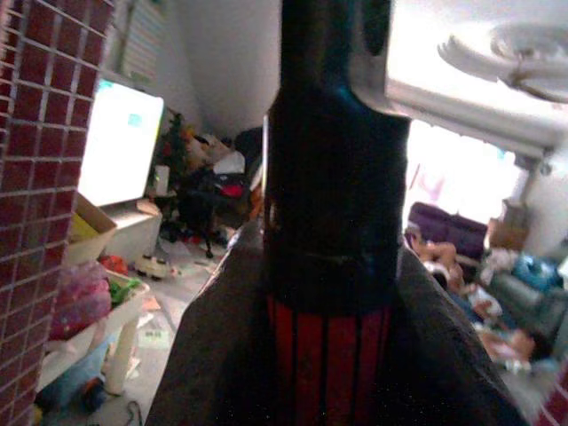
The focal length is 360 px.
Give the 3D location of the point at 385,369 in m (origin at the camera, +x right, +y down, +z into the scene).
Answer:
(0.016, 0.027, 0.061)

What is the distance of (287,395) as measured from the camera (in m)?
0.062

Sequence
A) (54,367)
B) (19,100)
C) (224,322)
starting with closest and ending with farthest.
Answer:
(224,322)
(19,100)
(54,367)

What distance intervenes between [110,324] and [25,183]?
613 mm

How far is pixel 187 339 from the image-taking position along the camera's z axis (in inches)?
2.31

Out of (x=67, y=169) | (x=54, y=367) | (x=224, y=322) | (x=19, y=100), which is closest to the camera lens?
(x=224, y=322)

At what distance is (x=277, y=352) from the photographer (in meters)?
0.061

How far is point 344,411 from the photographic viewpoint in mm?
62

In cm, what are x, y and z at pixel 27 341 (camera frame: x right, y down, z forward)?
(-43.5, 22.2, 60.5)

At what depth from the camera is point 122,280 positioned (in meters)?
1.148

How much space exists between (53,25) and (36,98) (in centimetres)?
9.6

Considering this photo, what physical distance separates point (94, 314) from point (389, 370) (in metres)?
1.014

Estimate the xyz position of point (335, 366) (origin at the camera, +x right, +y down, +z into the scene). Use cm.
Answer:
(0.8, 2.6, 5.9)

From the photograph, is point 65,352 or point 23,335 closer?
point 23,335

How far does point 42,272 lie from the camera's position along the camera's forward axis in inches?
23.10

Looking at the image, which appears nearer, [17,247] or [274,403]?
[274,403]

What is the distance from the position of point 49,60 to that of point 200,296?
542 millimetres

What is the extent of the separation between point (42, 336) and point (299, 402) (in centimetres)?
75.3

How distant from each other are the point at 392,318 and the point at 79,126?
625mm

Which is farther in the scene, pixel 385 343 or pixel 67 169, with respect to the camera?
pixel 67 169

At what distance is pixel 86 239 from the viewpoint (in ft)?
3.423

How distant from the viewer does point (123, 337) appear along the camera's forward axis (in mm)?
1143

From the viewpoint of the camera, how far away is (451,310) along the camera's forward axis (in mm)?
62
